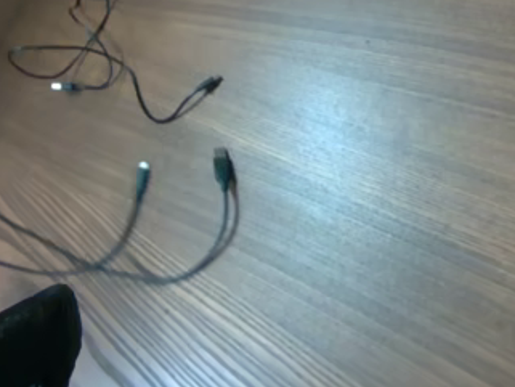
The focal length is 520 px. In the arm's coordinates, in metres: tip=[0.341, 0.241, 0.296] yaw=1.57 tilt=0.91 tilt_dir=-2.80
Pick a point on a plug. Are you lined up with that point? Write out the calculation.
Plug: at (222, 161)
Where the gripper would land if it went straight down: (513, 341)
Gap right in the image: about -0.258 m
Gap up in the image: about 0.164 m
Image right, in the arm's axes = (cos(yaw), sin(yaw)) = (cos(1.57), sin(1.57)) = (0.001, 1.000)
Image up, in the arm's axes = (-sin(yaw), cos(yaw)) = (-1.000, 0.001)
Move = gap right * image right + gap up * image up = -0.258 * (0.001, 1.000) + 0.164 * (-1.000, 0.001) = (-0.164, -0.258) m
Target = tip + move = (0.341, 0.241) + (-0.164, -0.258) = (0.177, -0.017) m
Distance to move = sqrt((-0.164)^2 + (-0.258)^2) = 0.306 m
Lined up (within 0.02 m)? 0.306 >= 0.02, so no
